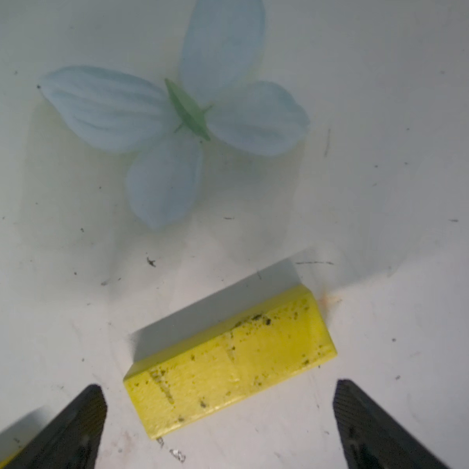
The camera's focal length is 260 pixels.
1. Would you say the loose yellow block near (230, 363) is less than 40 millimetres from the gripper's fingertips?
yes
